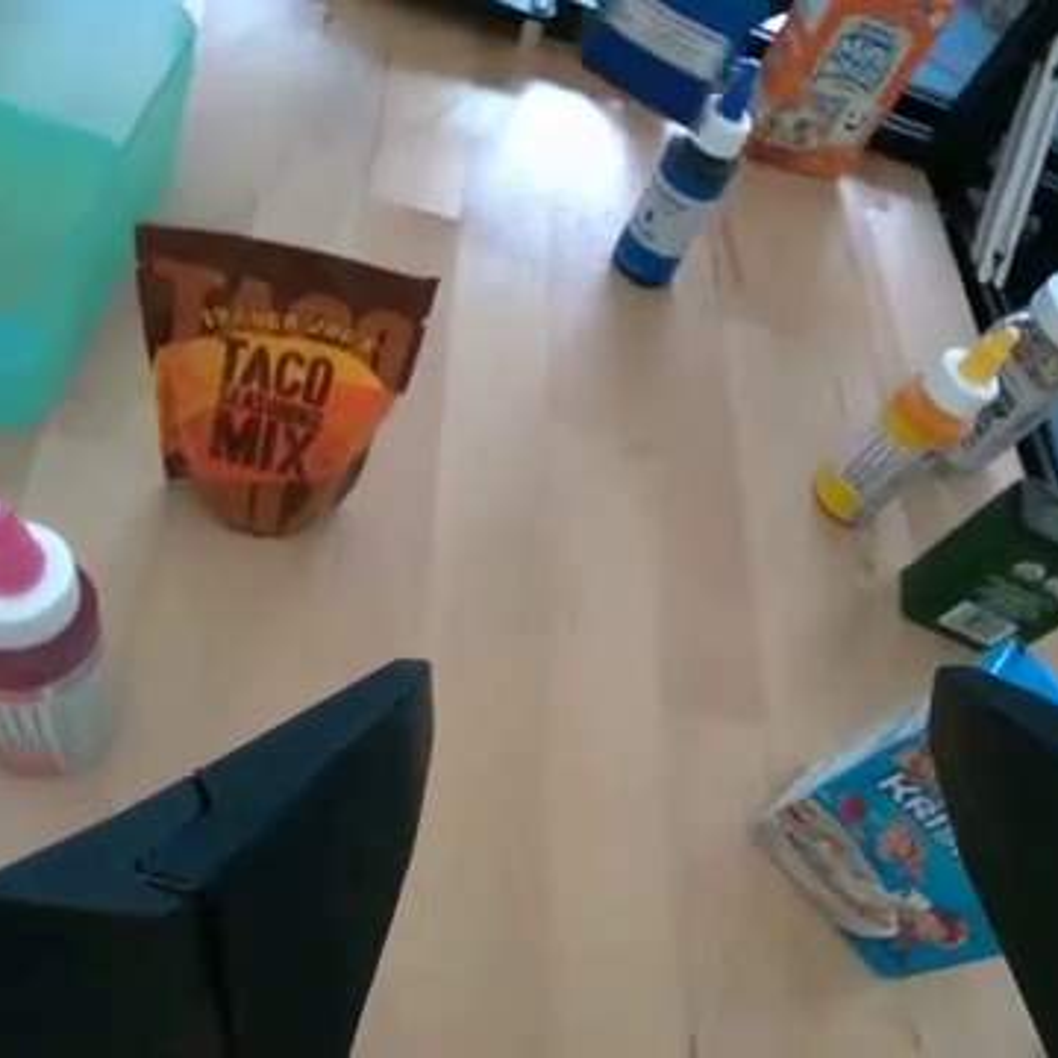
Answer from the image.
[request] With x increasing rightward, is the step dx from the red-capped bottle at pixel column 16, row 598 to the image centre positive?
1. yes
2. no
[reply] 1.
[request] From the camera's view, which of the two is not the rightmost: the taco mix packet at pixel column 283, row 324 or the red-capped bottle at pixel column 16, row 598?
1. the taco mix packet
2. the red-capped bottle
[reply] 2.
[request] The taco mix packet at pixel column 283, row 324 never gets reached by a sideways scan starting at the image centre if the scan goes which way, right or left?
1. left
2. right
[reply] 2.
